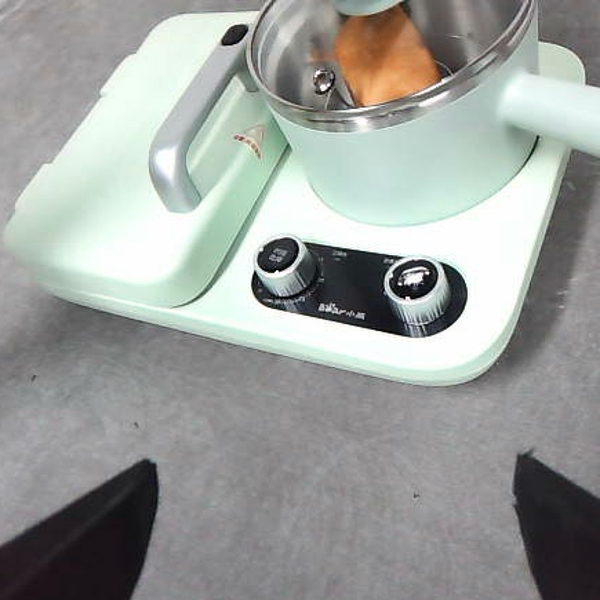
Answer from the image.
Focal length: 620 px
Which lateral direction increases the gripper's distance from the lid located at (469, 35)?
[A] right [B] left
B

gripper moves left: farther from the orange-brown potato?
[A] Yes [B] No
A

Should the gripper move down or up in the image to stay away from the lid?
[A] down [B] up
A

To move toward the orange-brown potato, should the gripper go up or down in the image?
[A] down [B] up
B

